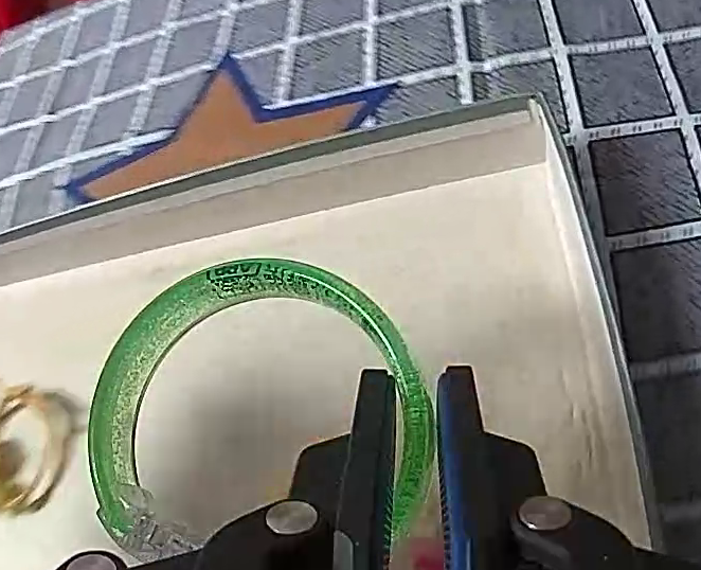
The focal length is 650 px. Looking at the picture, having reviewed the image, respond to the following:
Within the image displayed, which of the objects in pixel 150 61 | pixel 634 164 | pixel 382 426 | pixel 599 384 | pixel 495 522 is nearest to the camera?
pixel 495 522

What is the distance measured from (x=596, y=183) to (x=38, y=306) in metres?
0.231

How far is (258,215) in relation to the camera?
23.3 centimetres

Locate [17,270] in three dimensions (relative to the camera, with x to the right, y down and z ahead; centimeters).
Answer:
(-15.0, -0.4, 26.6)

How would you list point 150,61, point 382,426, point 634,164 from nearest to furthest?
point 382,426, point 634,164, point 150,61

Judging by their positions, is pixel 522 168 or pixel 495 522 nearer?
pixel 495 522

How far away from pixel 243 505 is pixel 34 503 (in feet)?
0.309

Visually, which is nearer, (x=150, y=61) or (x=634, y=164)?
(x=634, y=164)

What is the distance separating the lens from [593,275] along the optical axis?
16.1 centimetres

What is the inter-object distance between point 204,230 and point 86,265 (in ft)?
0.205

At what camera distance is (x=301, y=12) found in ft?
0.974

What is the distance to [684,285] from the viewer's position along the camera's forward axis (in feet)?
0.590

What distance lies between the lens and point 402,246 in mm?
217

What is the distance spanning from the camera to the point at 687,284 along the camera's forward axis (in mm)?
179

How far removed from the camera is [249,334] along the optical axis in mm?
221

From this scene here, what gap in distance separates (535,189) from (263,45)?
0.157 meters

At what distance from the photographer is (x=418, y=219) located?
21.8cm

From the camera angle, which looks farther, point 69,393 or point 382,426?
point 69,393

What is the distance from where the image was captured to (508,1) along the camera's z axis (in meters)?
0.254

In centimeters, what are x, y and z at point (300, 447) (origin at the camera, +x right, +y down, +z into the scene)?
(-1.6, 5.0, 19.7)

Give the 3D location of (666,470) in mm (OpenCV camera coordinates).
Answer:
(86, 53, 160)

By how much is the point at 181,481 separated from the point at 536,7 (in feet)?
0.749

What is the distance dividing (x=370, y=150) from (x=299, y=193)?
0.103 feet
